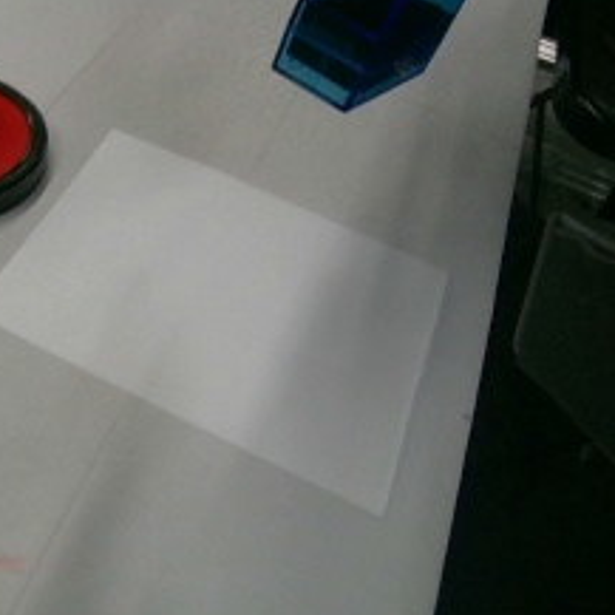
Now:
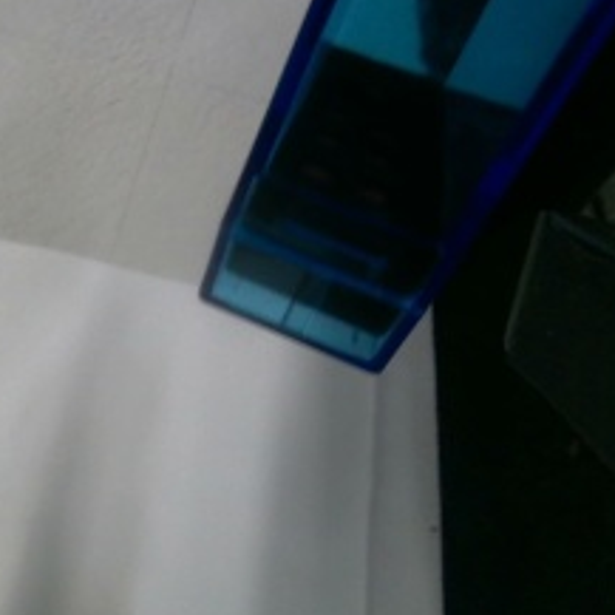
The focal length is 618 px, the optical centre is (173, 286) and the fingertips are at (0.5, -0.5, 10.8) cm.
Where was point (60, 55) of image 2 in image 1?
[230, 33]
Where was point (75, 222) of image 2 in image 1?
[225, 150]
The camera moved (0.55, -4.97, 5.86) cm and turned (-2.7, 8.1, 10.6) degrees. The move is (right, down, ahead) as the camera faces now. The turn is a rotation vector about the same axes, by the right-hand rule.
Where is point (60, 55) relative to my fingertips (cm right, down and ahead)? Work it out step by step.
Same point in image 1: (230, 33)
Lens distortion: small
Without the rotation = (230, 33) rotated by (2.7, -8.1, -10.6) degrees = (92, 0)
Parallax in y = 0 - 55 = -55 px
Pixels from centre = 0 - 286 = -286 px
Depth = (focal length * move down - pixels from centre * move ahead) / parallax = (618 * (-4.97) - (-286) * 5.86) / (-55) = (-3071.46 - (-1675.96)) / (-55) = -1395.5 / (-55) = 25.4 cm
Right of the camera = (x - centre x) * depth / focal length = (60 - 173) * 25.4 / 618 = -4.6 cm
Down from the camera = (y - centre y) * depth / focal length = (55 - 286) * 25.4 / 618 = -9.5 cm
Offset = (right, down, depth) - fingertips = (-4.6, -9.5, 25.4) - (0.5, -0.5, 10.8) = (-5.1, -9.0, 14.6) cm
If I closed now, would that point be between the fingertips? no
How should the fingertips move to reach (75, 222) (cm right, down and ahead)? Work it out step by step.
Same point in image 1: (225, 150)
Lens distortion: small
Without the rotation = (225, 150) rotated by (2.7, -8.1, -10.6) degrees = (109, 120)
Parallax in y = 120 - 222 = -102 px
Pixels from centre = 120 - 286 = -166 px
Depth = (focal length * move down - pixels from centre * move ahead) / parallax = (618 * (-4.97) - (-166) * 5.86) / (-102) = (-3071.46 - (-972.76)) / (-102) = -2098.7 / (-102) = 20.6 cm
Right of the camera = (x - centre x) * depth / focal length = (75 - 173) * 20.6 / 618 = -3.3 cm
Down from the camera = (y - centre y) * depth / focal length = (222 - 286) * 20.6 / 618 = -2.1 cm
Offset = (right, down, depth) - fingertips = (-3.3, -2.1, 20.6) - (0.5, -0.5, 10.8) = (-3.8, -1.6, 9.8) cm
If I closed now, would that point be between the fingertips? no
